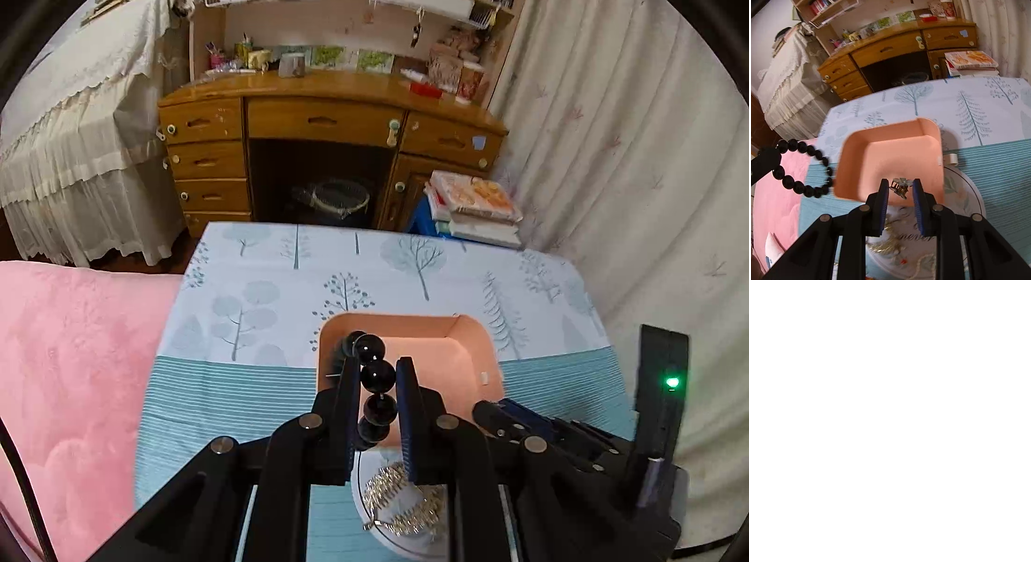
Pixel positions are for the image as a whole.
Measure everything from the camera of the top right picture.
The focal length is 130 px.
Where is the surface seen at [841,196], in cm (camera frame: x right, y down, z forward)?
(-8.7, 9.6, 20.1)

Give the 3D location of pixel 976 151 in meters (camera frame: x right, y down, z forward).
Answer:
(0.139, 0.017, 0.183)

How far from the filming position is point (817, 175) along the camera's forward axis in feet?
0.983

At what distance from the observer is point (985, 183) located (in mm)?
152

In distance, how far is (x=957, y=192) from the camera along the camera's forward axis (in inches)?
6.49

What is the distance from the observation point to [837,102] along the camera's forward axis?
1205mm

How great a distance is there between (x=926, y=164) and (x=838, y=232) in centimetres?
17.1

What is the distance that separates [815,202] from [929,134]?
0.305m

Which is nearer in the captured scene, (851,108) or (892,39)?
(851,108)

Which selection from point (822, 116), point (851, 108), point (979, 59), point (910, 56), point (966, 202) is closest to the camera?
point (966, 202)

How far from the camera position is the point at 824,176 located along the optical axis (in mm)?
287

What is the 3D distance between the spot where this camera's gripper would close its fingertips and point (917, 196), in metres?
0.037

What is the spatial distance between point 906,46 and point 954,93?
0.636 meters

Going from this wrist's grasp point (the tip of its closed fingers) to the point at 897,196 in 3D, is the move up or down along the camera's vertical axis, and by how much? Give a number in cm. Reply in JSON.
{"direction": "down", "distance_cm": 4.5}

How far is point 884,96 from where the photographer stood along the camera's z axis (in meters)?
0.348

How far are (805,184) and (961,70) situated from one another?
2.490ft

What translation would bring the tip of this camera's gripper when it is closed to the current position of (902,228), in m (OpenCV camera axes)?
(0.004, 0.089, 0.041)

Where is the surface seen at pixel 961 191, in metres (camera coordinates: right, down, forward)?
(0.103, 0.075, 0.163)

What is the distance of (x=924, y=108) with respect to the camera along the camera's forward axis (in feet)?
0.890

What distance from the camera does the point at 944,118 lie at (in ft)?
0.787

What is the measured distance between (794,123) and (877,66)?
1.176 m

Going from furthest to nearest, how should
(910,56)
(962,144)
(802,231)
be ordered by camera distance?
1. (910,56)
2. (802,231)
3. (962,144)

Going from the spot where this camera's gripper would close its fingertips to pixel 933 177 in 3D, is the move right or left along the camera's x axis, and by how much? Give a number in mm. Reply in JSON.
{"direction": "right", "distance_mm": 55}

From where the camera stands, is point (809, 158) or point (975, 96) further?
point (809, 158)

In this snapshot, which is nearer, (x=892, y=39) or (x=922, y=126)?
(x=922, y=126)

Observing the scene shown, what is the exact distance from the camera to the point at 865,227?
0.064 metres

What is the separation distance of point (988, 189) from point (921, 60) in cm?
101.2
